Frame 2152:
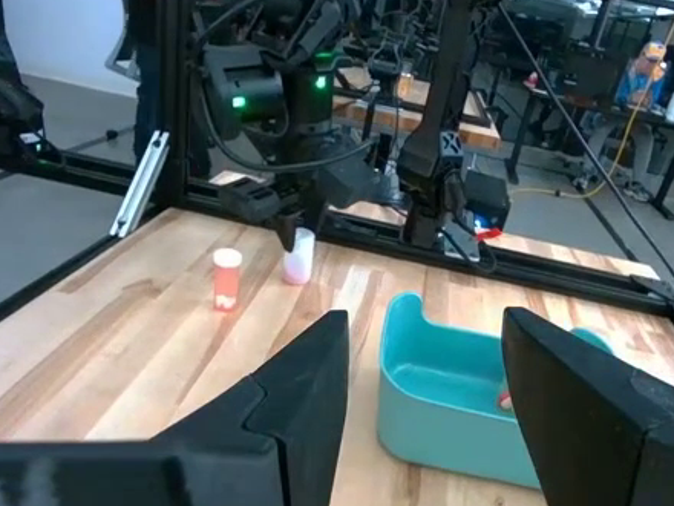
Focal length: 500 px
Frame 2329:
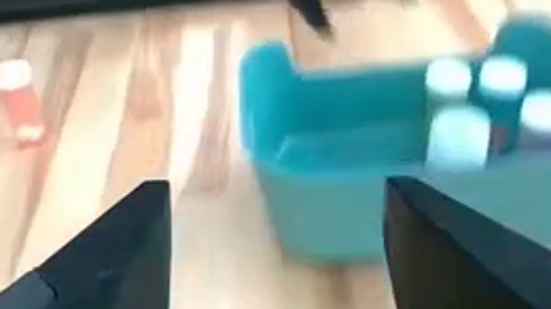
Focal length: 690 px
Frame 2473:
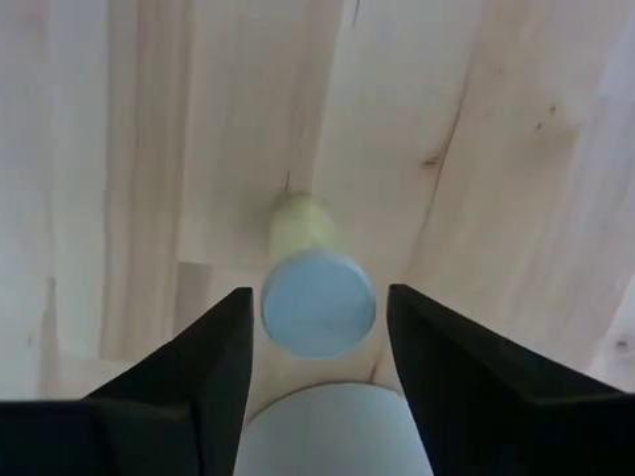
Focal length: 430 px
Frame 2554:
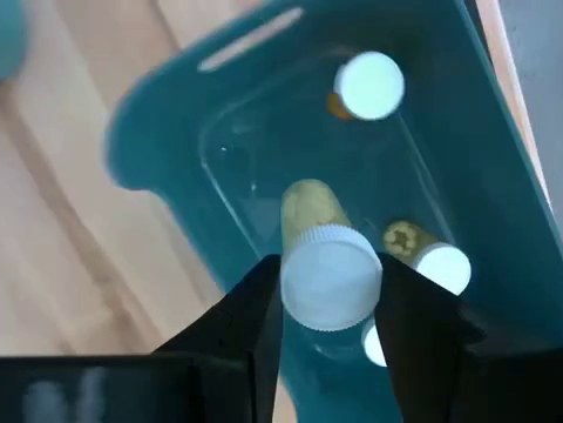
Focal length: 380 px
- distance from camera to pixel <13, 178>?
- 0.226 meters
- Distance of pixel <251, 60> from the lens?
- 0.168 meters
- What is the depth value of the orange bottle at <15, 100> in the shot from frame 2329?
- 0.485 meters
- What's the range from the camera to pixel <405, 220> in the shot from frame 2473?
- 0.154 meters
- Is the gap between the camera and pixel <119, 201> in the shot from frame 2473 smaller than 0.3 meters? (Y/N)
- Y
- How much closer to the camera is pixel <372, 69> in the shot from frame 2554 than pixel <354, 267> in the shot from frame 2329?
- 0.236 meters
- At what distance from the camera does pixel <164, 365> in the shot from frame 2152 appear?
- 0.445 meters
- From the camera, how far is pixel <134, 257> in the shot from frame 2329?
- 0.079 meters
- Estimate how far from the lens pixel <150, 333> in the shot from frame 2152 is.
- 0.482 meters
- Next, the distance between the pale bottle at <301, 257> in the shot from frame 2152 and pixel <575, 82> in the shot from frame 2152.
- 3.390 meters
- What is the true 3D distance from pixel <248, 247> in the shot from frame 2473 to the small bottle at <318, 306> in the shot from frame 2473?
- 0.063 meters
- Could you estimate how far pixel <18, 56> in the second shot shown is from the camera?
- 0.622 meters
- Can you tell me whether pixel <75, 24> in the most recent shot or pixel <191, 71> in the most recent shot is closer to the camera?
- pixel <191, 71> in the most recent shot
